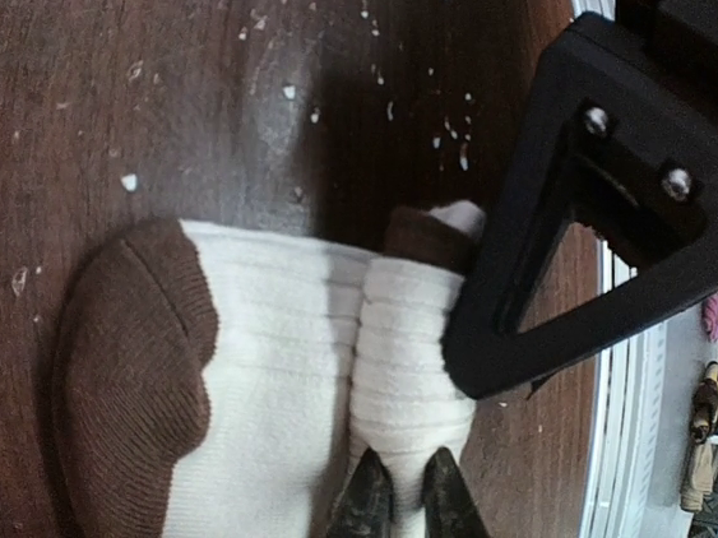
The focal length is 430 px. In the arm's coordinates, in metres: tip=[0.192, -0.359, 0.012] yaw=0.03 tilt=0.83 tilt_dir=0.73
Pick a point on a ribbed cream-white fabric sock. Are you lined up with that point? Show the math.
Ribbed cream-white fabric sock: at (408, 409)
Going straight down, the gripper lands at: (373, 450)
Offset right in the picture: about -0.006 m, after correcting for the viewing angle (in raw pixels, the point is right of the landing spot)
Offset up in the picture: about 0.019 m
Picture right, in the arm's axes = (cos(yaw), sin(yaw)) = (cos(0.03), sin(0.03)) = (1.000, 0.030)
Picture up, in the arm's axes = (-sin(yaw), cos(yaw)) = (-0.030, 1.000)
Move = offset right * picture right + offset up * picture up = -0.006 * (1.000, 0.030) + 0.019 * (-0.030, 1.000) = (-0.007, 0.019) m
Target = tip + move = (0.192, -0.359) + (-0.007, 0.019) = (0.185, -0.340) m
Distance to move = sqrt((-0.007)^2 + 0.019^2) = 0.02025 m
Lined up (within 0.02 m)? 0.02025 >= 0.02, so no
